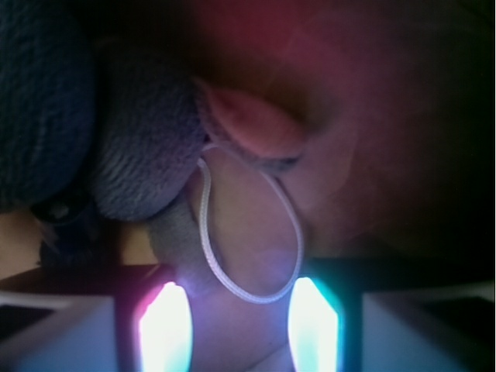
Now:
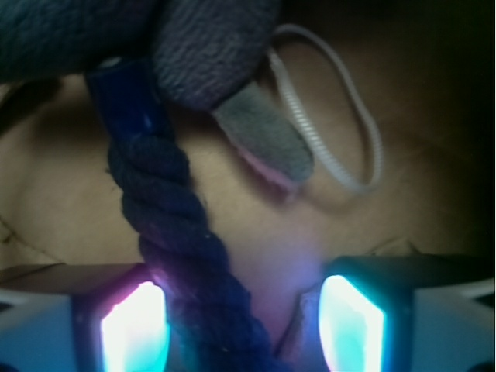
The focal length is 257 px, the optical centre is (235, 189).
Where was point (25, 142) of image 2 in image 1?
out of view
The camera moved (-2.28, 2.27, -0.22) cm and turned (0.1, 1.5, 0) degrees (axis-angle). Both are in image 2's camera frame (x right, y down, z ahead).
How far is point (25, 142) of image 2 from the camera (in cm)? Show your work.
Match in image 1: out of view, so can't triangulate
Estimated depth: about 6.7 cm
